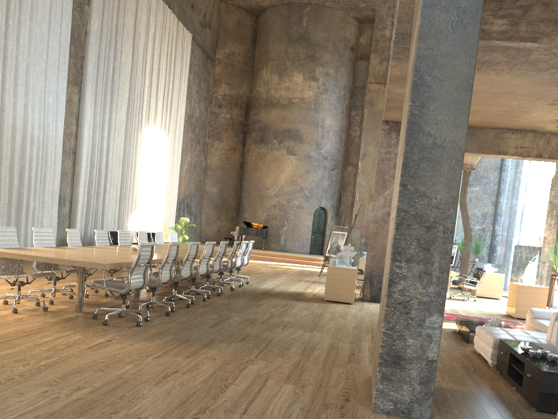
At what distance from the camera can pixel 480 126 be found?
1146 cm

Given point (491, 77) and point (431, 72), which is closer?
point (431, 72)

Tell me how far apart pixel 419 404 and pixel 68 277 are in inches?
330

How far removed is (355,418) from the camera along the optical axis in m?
3.97

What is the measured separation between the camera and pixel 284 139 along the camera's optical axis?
85.0ft

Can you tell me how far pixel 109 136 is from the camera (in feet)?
54.2

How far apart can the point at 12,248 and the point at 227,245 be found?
65.1 feet

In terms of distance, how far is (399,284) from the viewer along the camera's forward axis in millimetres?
4178

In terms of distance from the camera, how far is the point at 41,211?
13.4m

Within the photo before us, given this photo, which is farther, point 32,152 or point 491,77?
point 32,152

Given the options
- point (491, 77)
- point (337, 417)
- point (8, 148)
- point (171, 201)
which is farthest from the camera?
point (171, 201)

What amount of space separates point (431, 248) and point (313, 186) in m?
21.8

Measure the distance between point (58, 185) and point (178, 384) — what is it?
11023 millimetres

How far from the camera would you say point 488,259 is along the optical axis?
17.5 meters

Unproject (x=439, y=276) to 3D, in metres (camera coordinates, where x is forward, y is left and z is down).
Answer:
(4.13, -1.22, 0.50)

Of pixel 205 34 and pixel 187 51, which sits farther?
pixel 205 34

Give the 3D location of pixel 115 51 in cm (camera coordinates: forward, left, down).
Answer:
(1665, 474, -452)

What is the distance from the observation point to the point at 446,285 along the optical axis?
412 cm

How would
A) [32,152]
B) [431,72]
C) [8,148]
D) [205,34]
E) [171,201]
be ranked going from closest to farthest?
[431,72] → [8,148] → [32,152] → [171,201] → [205,34]

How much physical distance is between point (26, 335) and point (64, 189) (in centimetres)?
975

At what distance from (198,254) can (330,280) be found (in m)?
2.87

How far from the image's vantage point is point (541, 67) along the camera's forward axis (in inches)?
300

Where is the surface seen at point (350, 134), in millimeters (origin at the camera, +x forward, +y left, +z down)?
(27388, -3496, -3602)
